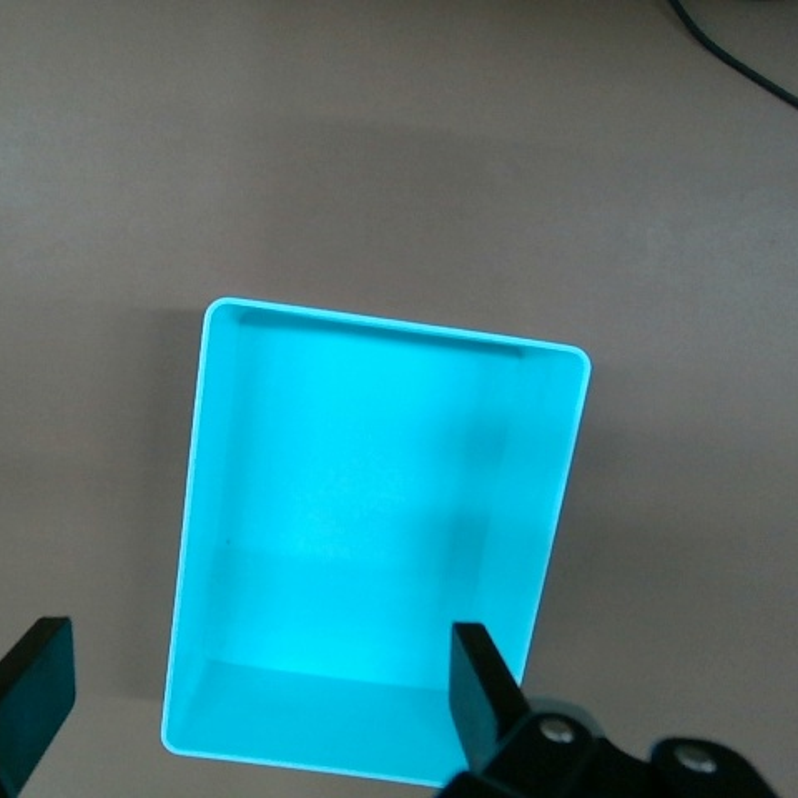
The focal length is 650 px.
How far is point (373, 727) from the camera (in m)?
0.474
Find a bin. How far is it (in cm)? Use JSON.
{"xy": [223, 499], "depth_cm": 50.0}
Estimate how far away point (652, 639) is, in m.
0.518
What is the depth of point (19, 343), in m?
0.490
